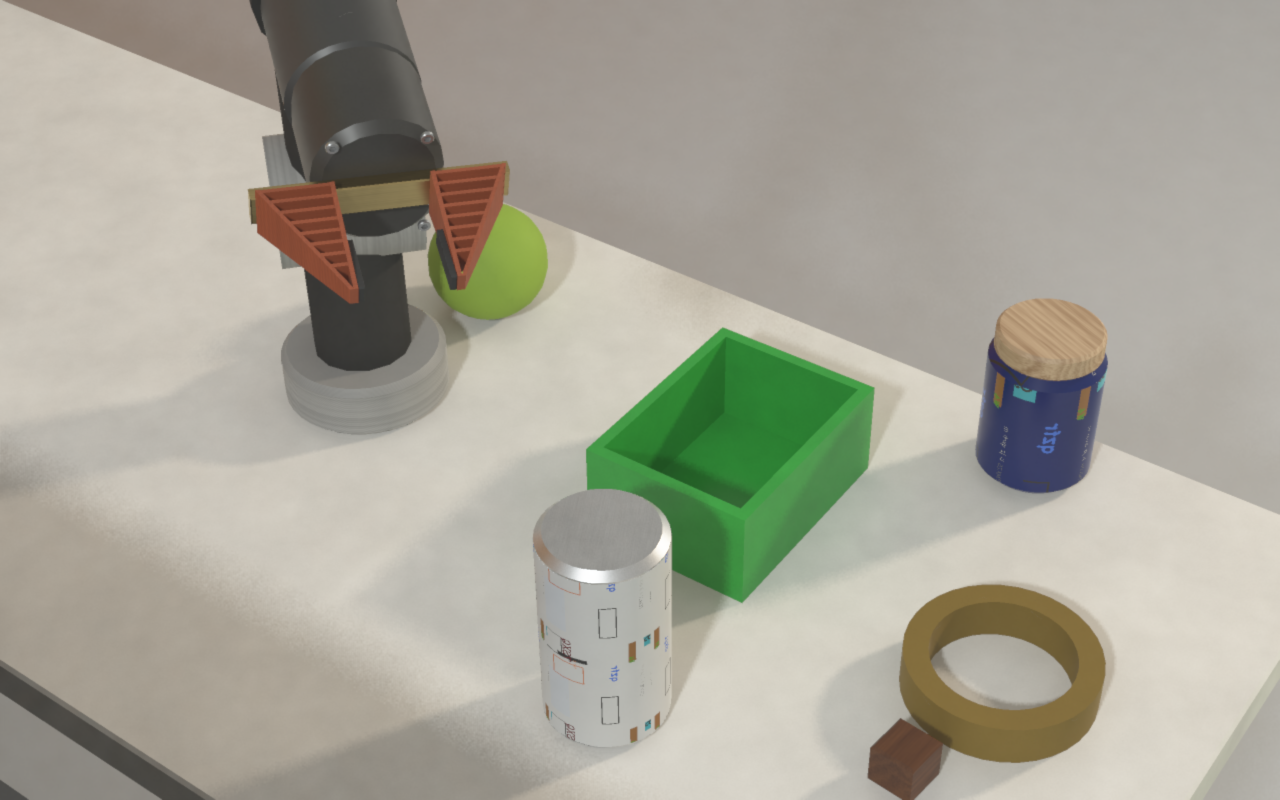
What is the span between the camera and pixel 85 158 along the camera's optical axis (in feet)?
4.64

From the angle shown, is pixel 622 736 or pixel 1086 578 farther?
pixel 1086 578

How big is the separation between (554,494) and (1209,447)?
1.60 meters

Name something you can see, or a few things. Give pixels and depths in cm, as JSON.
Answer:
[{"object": "can", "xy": [604, 616], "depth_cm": 90.1}, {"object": "cube", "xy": [904, 760], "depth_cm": 92.2}]

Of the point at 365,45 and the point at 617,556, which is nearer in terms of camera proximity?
the point at 365,45

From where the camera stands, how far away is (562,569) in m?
0.89

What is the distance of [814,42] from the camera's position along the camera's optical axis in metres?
3.38

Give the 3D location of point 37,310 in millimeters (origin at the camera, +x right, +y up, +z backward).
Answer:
(-398, 59, -1265)

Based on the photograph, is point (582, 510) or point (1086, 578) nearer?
point (582, 510)

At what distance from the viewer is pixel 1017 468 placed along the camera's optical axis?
1.10 m

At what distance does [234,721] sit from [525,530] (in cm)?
20.2

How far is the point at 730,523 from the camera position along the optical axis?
1.01 metres

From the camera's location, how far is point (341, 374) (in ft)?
3.77

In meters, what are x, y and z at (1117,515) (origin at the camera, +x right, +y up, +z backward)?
(0.273, -0.066, -1.096)

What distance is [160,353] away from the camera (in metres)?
1.23

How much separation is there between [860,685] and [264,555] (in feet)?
1.12

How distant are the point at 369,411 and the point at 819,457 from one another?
275mm

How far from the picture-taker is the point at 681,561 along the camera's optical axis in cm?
105.5
